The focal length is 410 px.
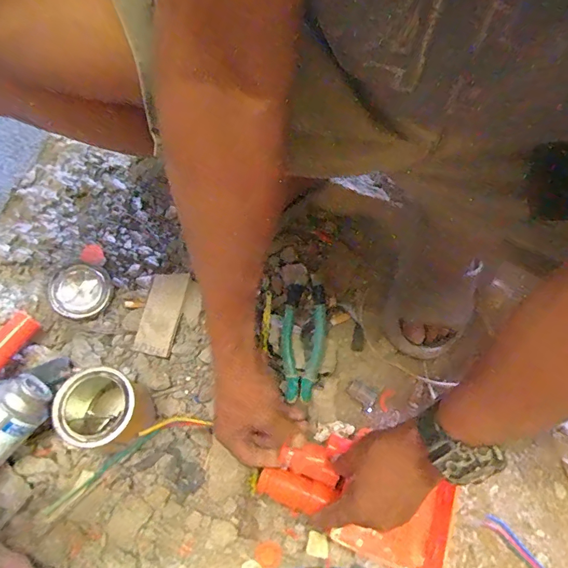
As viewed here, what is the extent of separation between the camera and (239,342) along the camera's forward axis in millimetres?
386

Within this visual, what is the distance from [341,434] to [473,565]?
20.9cm

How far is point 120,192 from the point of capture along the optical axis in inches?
24.28

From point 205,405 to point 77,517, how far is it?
19.4 centimetres

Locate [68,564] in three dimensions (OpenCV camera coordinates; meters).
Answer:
(-0.248, 0.323, 0.477)

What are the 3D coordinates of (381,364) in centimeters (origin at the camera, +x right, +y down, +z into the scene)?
(13.7, 11.3, 58.1)

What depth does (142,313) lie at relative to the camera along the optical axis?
591 millimetres

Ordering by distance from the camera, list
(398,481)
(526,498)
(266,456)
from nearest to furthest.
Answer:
(398,481), (266,456), (526,498)

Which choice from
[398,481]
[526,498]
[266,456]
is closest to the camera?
[398,481]

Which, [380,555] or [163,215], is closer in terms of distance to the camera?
[380,555]

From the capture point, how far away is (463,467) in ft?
1.089

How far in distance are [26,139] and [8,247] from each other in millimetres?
141

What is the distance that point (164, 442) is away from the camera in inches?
20.71

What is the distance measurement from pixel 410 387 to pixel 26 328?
50.8cm

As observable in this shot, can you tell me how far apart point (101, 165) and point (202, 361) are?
319 millimetres

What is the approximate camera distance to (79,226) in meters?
0.583

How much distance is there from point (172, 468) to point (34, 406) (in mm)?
175

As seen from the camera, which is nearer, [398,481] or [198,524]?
[398,481]

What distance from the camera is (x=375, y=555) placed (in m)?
0.484

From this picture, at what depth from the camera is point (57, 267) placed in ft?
1.852

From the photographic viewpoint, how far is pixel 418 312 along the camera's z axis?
0.608 metres

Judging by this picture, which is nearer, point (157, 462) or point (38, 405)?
point (38, 405)

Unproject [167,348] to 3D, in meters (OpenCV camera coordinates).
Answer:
(-0.157, 0.087, 0.559)
